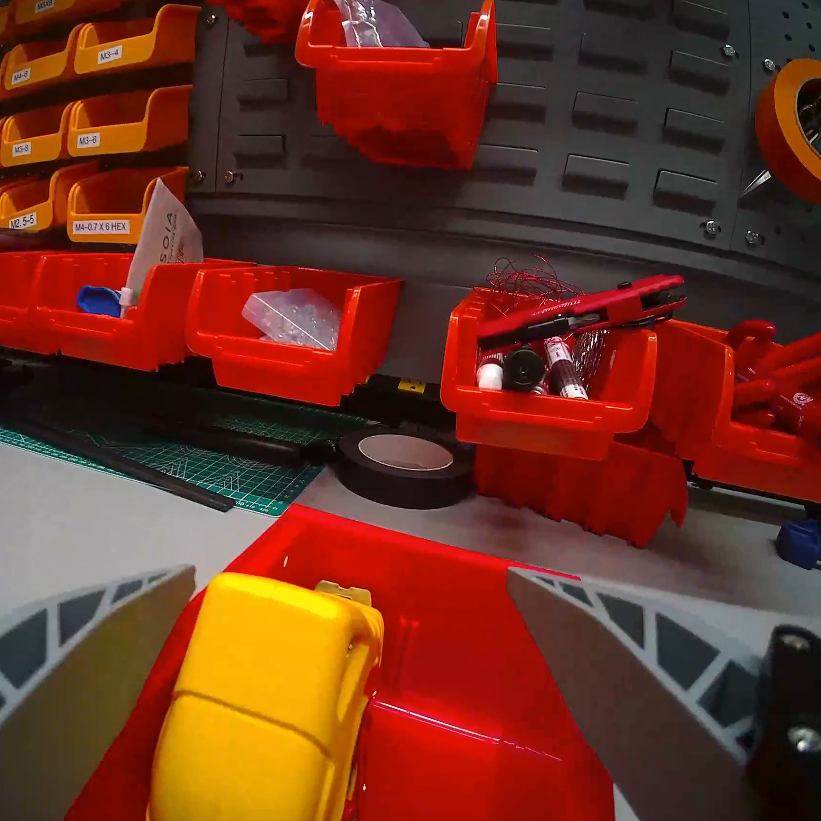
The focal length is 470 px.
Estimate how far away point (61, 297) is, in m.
0.321
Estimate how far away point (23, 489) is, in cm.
30.8
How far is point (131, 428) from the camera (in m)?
0.430
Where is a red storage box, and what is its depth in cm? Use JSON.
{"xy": [249, 364], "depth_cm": 27.2}
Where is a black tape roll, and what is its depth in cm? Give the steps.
Pixel: (390, 467)
Endpoints: (339, 454), (471, 485)
Apparent span = √((471 - 339)² + (485 - 454)²) = 136 px
True span ≈ 10.5 cm
Distance from the camera = focal length × true span / apparent span = 470 × 10.5 / 136 = 36.3 cm
